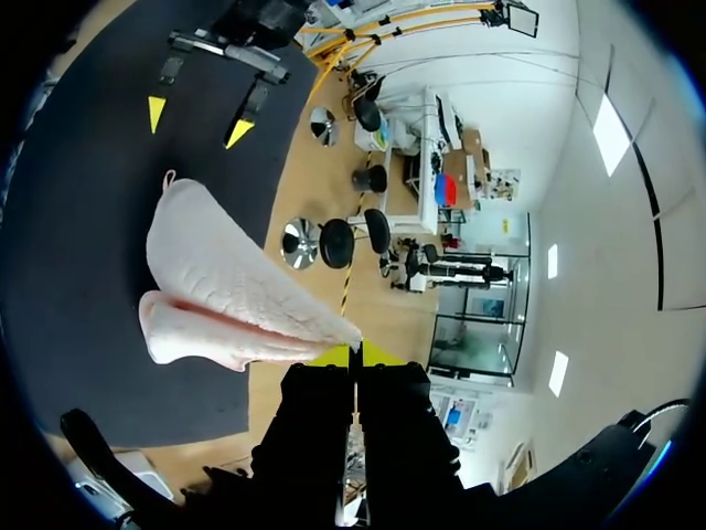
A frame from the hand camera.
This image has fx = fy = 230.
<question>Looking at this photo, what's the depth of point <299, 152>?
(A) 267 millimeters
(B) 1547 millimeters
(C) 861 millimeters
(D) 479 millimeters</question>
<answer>B</answer>
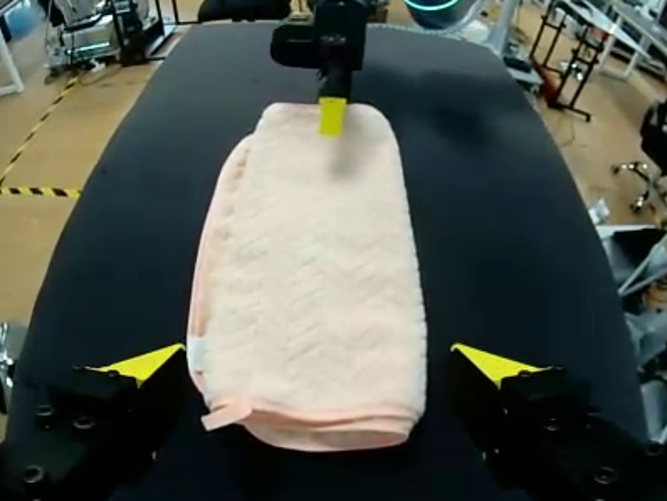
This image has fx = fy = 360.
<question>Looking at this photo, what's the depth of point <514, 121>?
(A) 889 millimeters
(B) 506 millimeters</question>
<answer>B</answer>
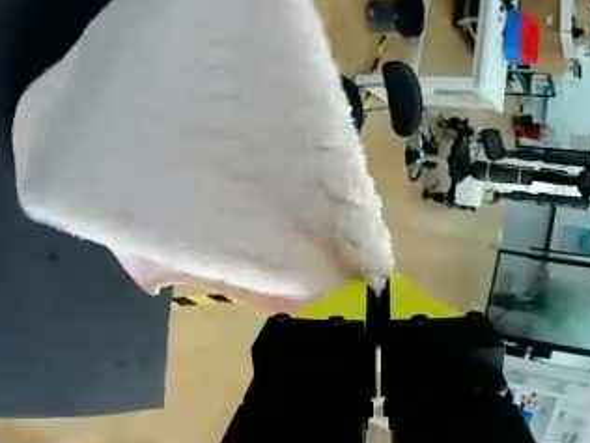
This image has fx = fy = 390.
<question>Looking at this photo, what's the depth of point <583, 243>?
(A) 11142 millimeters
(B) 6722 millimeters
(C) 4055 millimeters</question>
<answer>C</answer>
